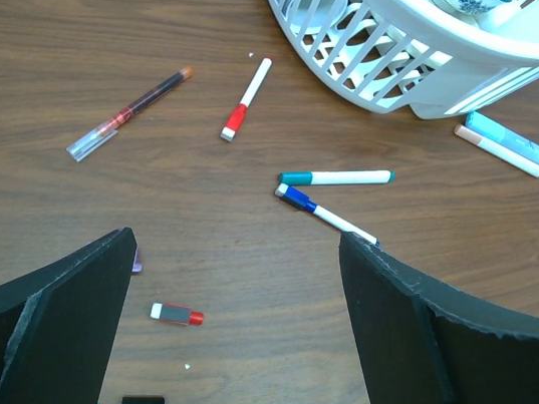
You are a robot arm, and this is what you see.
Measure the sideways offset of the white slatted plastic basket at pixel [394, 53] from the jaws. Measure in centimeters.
12.8cm to the right
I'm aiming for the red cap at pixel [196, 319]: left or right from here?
Left
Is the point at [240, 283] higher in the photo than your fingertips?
No
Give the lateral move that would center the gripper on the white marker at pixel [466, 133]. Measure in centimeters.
25.3cm to the right
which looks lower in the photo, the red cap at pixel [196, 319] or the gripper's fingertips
The red cap at pixel [196, 319]
